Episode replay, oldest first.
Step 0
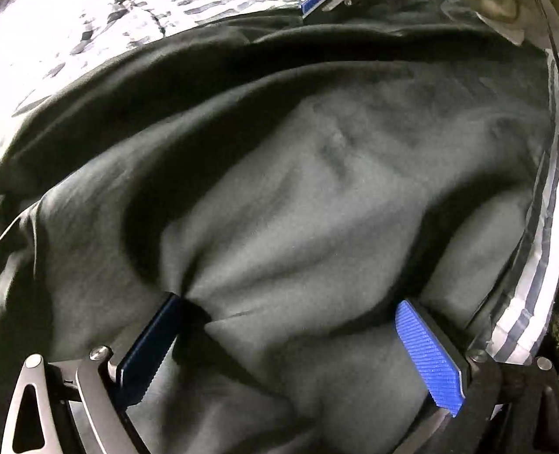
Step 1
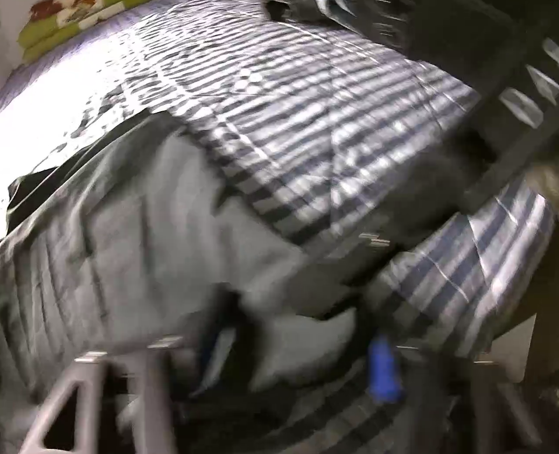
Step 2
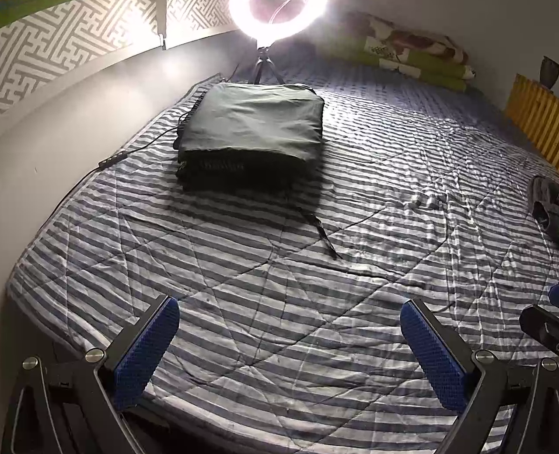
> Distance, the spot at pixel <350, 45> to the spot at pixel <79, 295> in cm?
156.7 centimeters
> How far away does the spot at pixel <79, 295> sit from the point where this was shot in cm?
28.8 centimeters
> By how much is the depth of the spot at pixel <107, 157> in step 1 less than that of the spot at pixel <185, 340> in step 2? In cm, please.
7.4 centimeters
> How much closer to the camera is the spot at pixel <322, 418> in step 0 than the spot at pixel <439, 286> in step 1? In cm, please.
4.3 centimeters
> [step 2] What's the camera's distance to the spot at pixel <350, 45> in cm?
120.2 centimeters
